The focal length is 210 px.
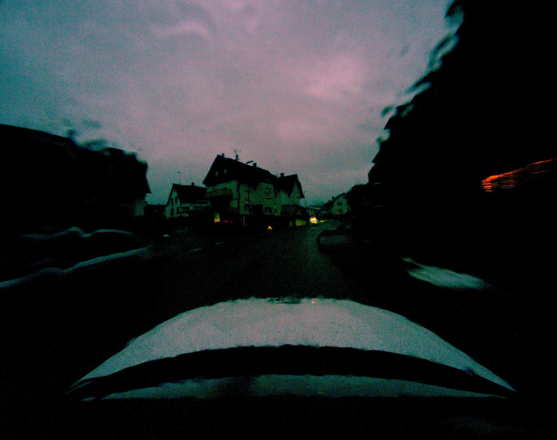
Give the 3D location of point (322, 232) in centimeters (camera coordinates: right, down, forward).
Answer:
(382, 127, 1982)

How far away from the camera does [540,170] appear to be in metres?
6.05

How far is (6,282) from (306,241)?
12.4 metres

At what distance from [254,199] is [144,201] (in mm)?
16237

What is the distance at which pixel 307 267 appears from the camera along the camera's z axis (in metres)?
6.66

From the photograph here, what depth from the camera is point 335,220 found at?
71.4 meters

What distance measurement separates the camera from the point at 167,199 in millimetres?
50980

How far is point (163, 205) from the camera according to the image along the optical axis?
5955 centimetres

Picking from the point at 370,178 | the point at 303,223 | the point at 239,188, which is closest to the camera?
the point at 370,178

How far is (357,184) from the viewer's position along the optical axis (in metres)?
43.3

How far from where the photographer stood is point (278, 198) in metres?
39.1

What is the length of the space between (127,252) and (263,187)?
3006 cm

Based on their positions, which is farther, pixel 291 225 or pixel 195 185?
pixel 195 185

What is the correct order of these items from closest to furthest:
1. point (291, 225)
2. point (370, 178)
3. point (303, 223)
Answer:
point (370, 178) < point (291, 225) < point (303, 223)

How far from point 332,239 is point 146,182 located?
62.7 feet

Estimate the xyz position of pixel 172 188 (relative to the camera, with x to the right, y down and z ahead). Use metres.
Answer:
(-26.30, -7.25, 49.88)

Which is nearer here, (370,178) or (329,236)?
(329,236)

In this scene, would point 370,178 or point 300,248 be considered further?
point 370,178

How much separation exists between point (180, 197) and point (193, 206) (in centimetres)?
343

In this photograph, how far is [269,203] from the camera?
34.5 metres

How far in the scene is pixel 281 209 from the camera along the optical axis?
3962 cm

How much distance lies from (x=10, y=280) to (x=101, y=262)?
112 cm

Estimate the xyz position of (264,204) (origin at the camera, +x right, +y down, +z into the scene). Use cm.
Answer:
(-292, -220, 3338)
